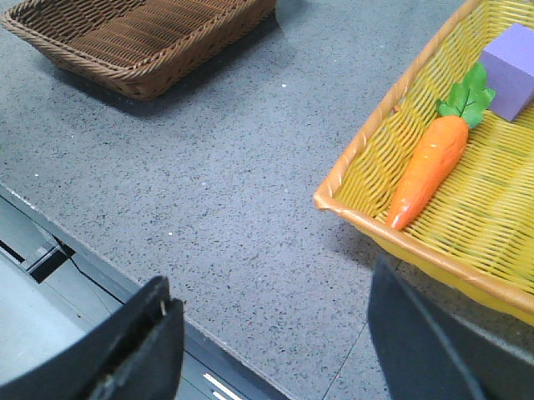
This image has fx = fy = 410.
If you pull the carrot toward the centre of the photo, on which side of it are you, left or right?
Left
Going to the carrot after the purple block @ (510, 58), would the gripper head left or right?
Left
